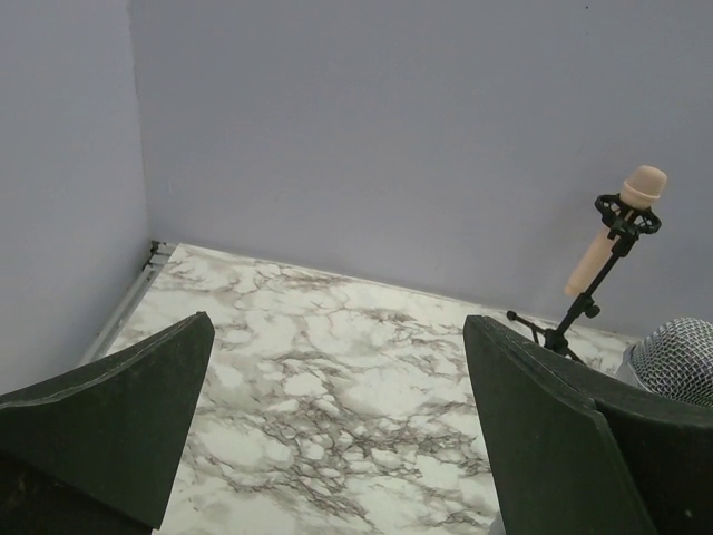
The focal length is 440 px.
Operator: Is the spot at pixel x=207, y=434 or the spot at pixel x=687, y=139 the nearer one?
1. the spot at pixel x=687, y=139
2. the spot at pixel x=207, y=434
Robot: 2
Operator: I need to know: is the spot at pixel x=36, y=207 over 70 centimeters from the camera?
1. No
2. Yes
Robot: 1
Operator: depth of the spot at pixel x=382, y=101
1. 62.7 centimeters
2. 33.9 centimeters
Robot: 1
Operator: Where along the depth axis is the spot at pixel x=74, y=346, counting from the camera?
1. 40.6 centimeters
2. 57.2 centimeters
Robot: 2
Operator: From where this photo was taken, how far away is the spot at pixel x=419, y=447?
1. 57.2 centimeters
2. 20.9 centimeters
3. 34.5 centimeters
Robot: 1
Operator: Can you estimate how far the spot at pixel x=687, y=139 is from the spot at pixel x=419, y=447?
1. 112.4 centimeters
2. 213.1 centimeters
3. 59.3 centimeters
4. 31.3 centimeters
Robot: 3
Operator: Depth reading at the spot at pixel x=399, y=183?
1. 70.5 centimeters
2. 119.5 centimeters
Robot: 1
Operator: How far from the spot at pixel x=382, y=101 is the spot at pixel x=399, y=183?
1. 102.3 centimeters
2. 26.1 centimeters
3. 51.7 centimeters
4. 13.2 centimeters
Robot: 4
